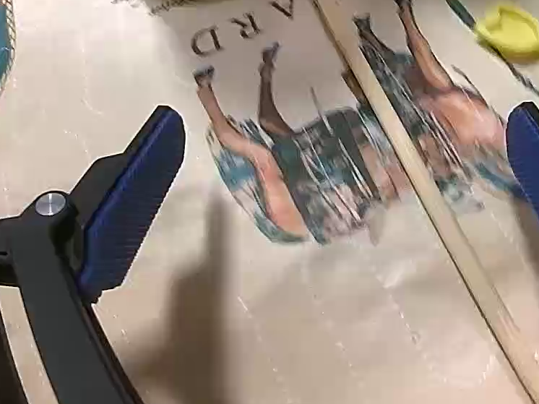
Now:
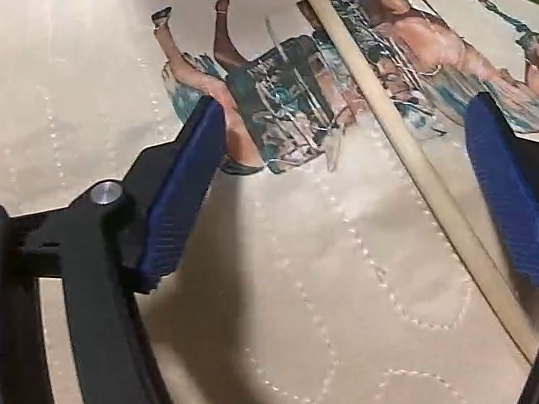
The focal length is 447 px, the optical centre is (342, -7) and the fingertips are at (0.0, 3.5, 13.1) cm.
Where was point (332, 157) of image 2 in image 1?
[375, 230]
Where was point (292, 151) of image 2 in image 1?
[337, 222]
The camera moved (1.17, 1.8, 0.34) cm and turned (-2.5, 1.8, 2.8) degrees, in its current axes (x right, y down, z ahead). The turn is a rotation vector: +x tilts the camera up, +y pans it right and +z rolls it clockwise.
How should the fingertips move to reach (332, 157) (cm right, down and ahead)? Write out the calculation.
Match in image 1: (375, 230)
Lens distortion: too large to triangulate
Depth: about 11.7 cm
Right of the camera: about -0.3 cm
Down from the camera: about 4.5 cm
From the fingertips = (right, down, depth) - fingertips = (-0.3, 4.5, 11.7) - (0.0, 3.5, 13.1) = (-0.3, 1.0, -1.4) cm
Between the fingers? yes
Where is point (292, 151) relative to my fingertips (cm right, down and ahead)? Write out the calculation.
Match in image 1: (337, 222)
Lens distortion: too large to triangulate
Depth: about 11.9 cm
Right of the camera: about -1.4 cm
Down from the camera: about 4.4 cm
From the fingertips = (right, down, depth) - fingertips = (-1.4, 4.4, 11.9) - (0.0, 3.5, 13.1) = (-1.4, 0.9, -1.2) cm
Between the fingers? yes
